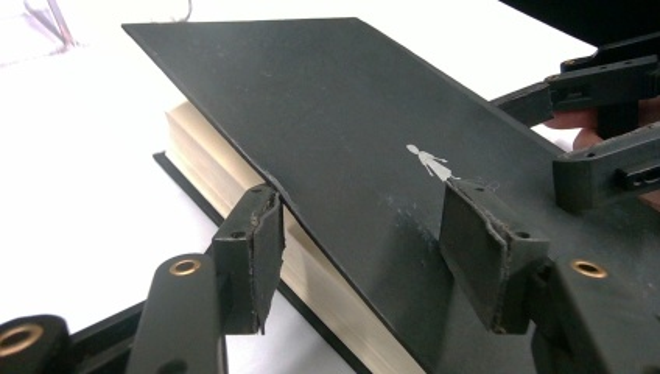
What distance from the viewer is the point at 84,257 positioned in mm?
124

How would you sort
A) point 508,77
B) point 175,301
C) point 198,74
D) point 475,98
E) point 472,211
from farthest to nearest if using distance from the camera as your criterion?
point 508,77 > point 475,98 > point 198,74 > point 472,211 > point 175,301

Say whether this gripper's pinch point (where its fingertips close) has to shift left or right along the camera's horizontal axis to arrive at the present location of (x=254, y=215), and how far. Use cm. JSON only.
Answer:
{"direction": "left", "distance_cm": 2.8}

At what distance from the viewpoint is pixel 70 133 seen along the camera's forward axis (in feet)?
0.52

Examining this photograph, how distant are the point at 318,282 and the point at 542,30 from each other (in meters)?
0.42

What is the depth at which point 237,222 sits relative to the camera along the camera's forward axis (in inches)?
2.92

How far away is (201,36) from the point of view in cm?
14.8

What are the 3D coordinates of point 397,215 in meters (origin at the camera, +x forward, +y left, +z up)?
(0.098, -0.020, -0.008)

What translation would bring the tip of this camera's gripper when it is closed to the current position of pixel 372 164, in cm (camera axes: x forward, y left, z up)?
(0.1, -0.4, 1.4)

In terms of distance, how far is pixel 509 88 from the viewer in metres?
0.28

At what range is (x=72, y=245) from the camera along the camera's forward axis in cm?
12.6

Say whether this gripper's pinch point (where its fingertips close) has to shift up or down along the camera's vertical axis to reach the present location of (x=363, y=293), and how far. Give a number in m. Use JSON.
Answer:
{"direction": "down", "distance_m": 0.019}

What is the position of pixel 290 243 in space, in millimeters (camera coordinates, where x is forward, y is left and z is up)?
(104, 12, -17)

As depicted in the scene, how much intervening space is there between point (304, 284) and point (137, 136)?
0.366 ft

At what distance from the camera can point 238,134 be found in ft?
0.34

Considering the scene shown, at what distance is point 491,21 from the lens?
14.47 inches

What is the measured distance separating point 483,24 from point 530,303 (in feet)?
1.22

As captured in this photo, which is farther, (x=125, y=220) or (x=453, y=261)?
(x=125, y=220)

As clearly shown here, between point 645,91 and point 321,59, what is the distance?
164 mm

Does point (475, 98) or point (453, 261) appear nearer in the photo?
point (453, 261)

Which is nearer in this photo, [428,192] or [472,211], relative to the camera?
[472,211]

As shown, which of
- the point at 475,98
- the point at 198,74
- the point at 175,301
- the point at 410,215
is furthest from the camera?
the point at 475,98

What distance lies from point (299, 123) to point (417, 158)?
0.149 feet

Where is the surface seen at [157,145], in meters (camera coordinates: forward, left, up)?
(0.163, 0.084, 0.020)

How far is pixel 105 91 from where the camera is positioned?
0.588 feet

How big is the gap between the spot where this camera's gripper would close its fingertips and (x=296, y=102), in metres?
0.05

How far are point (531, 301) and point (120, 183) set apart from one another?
0.512 ft
